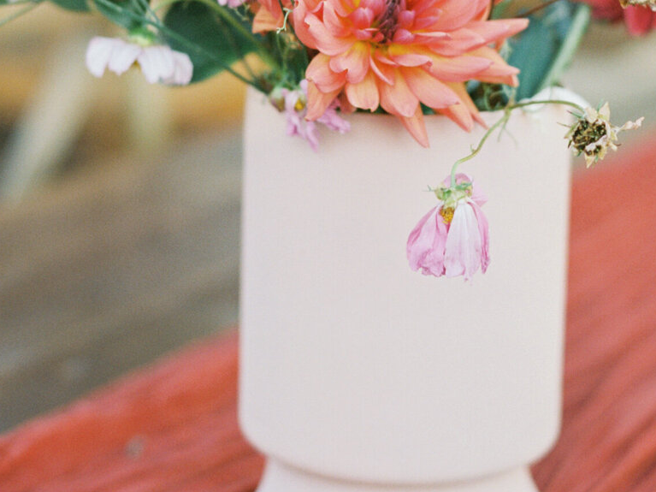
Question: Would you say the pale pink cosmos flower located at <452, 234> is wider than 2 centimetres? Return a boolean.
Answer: true

